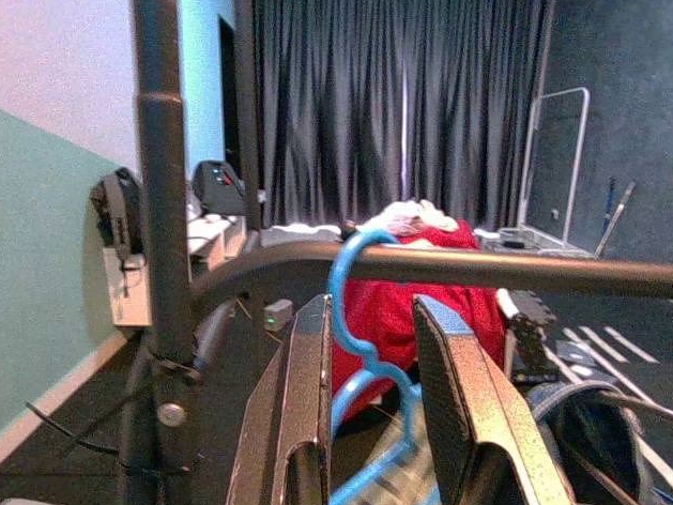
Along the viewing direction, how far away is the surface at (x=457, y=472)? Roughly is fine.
7 centimetres
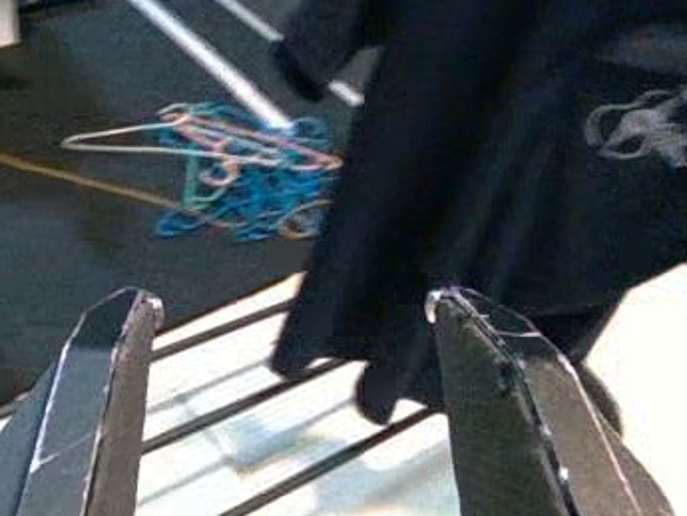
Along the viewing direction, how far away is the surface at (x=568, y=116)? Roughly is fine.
60 centimetres
